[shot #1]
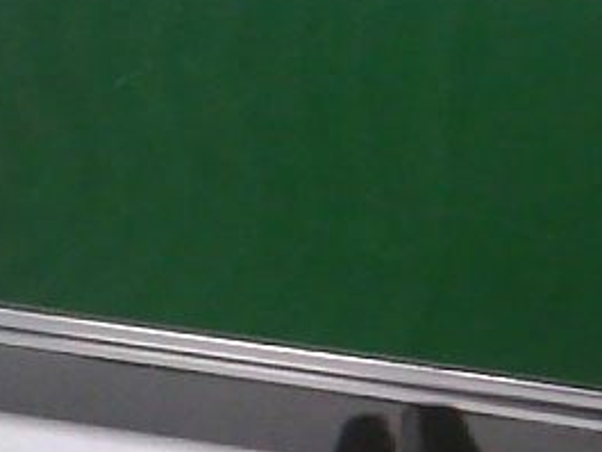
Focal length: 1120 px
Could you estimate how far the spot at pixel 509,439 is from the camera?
approximately 0.314 m
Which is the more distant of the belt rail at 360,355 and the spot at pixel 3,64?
the spot at pixel 3,64
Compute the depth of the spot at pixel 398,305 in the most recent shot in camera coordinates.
approximately 0.295 m
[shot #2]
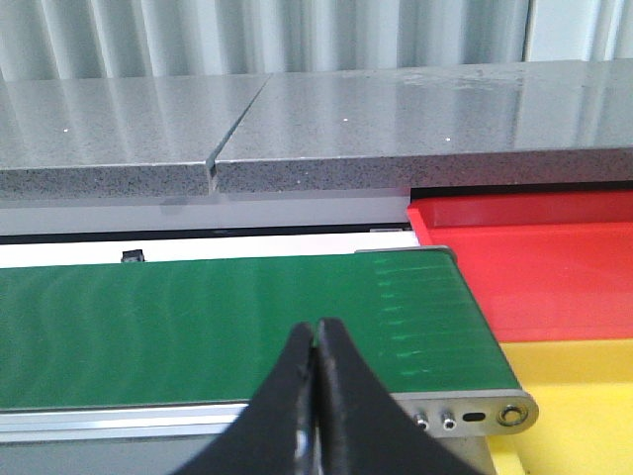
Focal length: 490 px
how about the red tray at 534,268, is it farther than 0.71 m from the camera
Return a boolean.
false
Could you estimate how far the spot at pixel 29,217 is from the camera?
approximately 0.576 m
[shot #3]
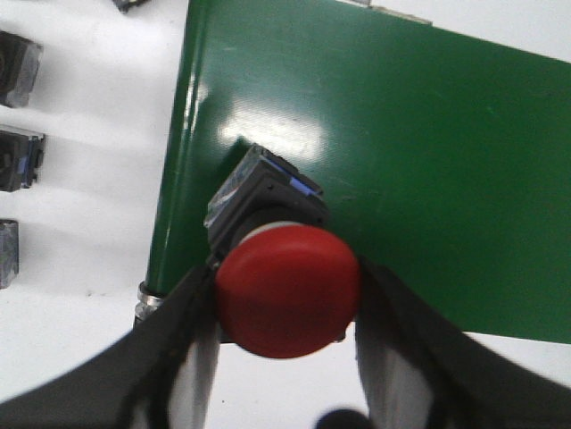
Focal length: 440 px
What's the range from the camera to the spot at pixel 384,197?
approximately 0.218 m
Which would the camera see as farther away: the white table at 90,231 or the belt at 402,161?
the white table
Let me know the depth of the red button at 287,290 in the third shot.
approximately 0.112 m
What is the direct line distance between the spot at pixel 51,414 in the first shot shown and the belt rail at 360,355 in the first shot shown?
approximately 0.125 m
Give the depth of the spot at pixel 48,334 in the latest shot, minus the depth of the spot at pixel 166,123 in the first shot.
-0.068 m
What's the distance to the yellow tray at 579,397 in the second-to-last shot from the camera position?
approximately 0.332 m
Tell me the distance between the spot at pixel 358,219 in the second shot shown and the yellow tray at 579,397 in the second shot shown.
approximately 0.297 m
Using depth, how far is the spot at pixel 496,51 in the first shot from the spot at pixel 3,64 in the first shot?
approximately 0.154 m
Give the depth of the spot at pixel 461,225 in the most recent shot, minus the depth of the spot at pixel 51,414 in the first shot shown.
-0.139 m
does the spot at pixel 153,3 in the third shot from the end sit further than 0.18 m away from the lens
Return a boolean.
true
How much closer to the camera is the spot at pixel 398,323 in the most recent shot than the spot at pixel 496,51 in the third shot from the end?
0.250 m
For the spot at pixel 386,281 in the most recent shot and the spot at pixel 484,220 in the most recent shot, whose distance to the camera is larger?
the spot at pixel 484,220 in the most recent shot
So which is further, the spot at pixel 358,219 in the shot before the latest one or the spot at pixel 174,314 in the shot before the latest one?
the spot at pixel 358,219 in the shot before the latest one
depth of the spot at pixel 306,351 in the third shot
approximately 0.120 m
